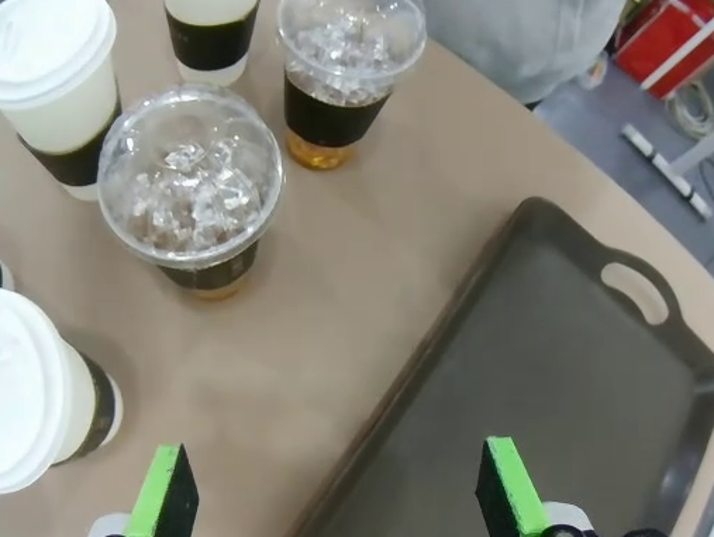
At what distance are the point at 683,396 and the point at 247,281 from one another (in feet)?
1.39

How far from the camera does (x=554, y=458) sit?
1.235ft

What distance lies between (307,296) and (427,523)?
19.2cm

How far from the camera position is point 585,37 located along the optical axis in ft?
1.53

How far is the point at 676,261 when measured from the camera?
1.547 feet

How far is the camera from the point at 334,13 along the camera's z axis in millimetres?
261

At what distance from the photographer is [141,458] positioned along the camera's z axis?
0.32m

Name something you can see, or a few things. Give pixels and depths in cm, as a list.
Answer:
- tan table (406, 227): 41.5 cm

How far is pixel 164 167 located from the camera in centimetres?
21.3

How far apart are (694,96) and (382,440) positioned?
2.49 m

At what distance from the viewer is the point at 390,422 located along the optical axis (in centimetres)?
35.2

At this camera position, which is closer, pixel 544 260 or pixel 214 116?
pixel 214 116

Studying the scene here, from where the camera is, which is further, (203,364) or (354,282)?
(354,282)

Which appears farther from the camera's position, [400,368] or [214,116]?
[400,368]

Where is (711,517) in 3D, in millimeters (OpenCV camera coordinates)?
(1237, 866, 1325)

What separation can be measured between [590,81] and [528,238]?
162.7cm

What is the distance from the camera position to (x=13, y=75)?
164 mm

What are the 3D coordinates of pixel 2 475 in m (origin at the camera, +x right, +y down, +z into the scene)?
(-0.149, 0.082, 0.163)
